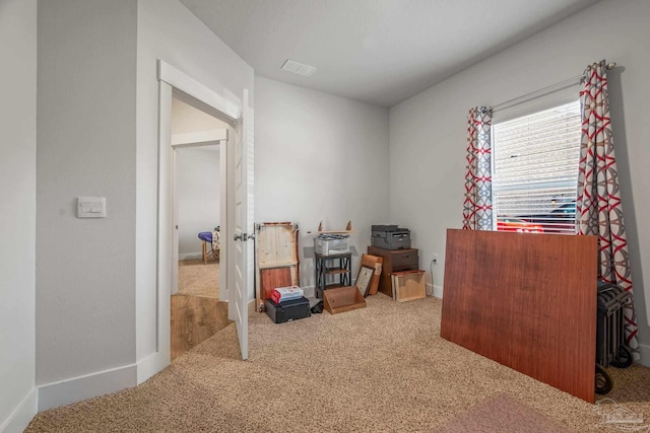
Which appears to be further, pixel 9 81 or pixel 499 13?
pixel 499 13

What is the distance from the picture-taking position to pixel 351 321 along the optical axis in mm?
2611

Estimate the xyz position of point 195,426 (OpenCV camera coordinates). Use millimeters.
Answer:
(-624, 1013, 1324)

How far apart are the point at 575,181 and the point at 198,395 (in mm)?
3086

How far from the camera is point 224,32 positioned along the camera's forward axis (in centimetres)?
236

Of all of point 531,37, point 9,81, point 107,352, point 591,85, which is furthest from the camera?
point 531,37

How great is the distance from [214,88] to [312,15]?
0.99 metres

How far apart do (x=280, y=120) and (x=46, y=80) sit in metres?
2.05

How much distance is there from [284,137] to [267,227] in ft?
3.56

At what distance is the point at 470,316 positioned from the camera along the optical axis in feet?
6.88

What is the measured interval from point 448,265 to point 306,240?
1.68 metres

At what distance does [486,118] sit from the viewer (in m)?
2.74

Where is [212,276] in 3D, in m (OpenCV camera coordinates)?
(-1.87, 1.00, 4.58)

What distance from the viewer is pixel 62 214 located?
1477 millimetres

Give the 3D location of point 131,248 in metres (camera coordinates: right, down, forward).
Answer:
(-1.16, 0.20, 1.65)

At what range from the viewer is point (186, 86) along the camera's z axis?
1.97 m

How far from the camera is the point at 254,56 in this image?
8.88 feet

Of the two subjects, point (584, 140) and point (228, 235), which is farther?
point (228, 235)

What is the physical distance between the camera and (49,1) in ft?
4.70

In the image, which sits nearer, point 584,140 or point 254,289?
point 584,140

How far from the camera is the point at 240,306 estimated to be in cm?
215

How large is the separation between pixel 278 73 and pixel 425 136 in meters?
1.92

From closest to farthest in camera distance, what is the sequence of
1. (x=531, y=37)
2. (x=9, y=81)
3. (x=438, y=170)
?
(x=9, y=81) → (x=531, y=37) → (x=438, y=170)
